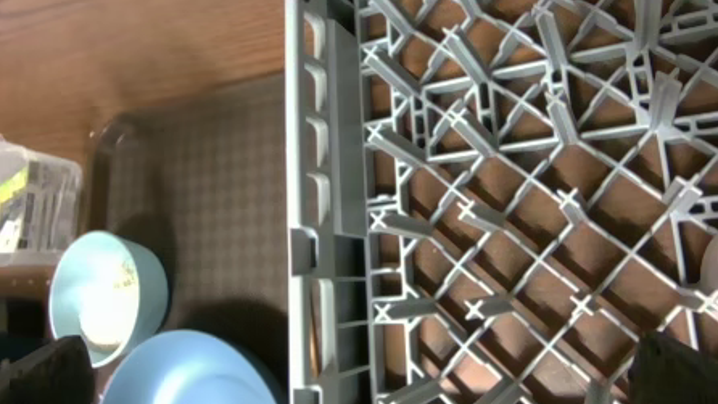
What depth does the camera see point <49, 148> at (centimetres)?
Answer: The camera is 61.7 cm from point <49, 148>.
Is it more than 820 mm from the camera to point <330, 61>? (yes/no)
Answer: No
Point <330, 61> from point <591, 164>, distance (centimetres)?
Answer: Around 19.4 cm, point to point.
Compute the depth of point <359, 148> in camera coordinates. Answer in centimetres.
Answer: Close to 40.0 cm.
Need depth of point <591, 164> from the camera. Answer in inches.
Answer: 13.2 in or so.
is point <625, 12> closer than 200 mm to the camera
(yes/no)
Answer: No
